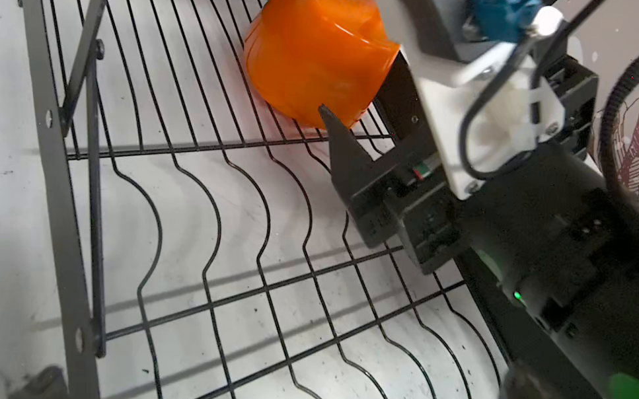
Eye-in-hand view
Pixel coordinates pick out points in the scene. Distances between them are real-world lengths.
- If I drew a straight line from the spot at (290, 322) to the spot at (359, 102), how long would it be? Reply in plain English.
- 0.155 m
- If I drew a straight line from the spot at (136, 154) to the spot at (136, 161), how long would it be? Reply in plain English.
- 0.004 m
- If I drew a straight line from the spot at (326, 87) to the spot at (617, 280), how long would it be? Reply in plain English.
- 0.202 m
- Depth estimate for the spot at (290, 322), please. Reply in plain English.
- Its depth is about 0.274 m.
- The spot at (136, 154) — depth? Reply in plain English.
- Approximately 0.269 m.
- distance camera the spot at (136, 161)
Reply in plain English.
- Maybe 0.269 m.
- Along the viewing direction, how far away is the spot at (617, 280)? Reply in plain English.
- Depth: 0.164 m.
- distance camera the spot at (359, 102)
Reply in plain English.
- Maybe 0.333 m.
